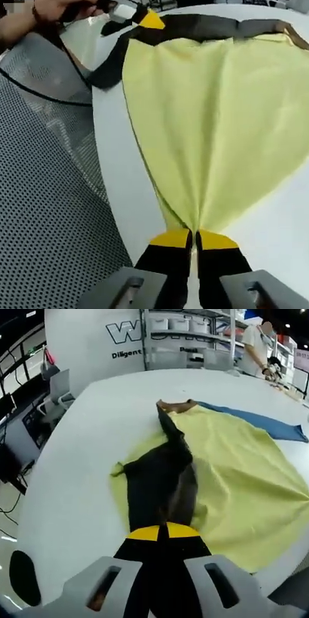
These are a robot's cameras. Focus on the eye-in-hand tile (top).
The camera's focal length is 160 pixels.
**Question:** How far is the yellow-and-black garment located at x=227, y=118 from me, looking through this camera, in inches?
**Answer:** about 5.7 inches

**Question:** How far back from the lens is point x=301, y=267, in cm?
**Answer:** about 6.9 centimeters

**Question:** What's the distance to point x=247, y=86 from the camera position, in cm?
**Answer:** about 15.8 centimeters

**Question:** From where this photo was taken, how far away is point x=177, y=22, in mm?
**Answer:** about 193 millimeters

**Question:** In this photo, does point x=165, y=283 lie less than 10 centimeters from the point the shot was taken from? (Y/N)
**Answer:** Y

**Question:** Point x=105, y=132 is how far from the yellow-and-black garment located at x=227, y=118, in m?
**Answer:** about 0.135 meters

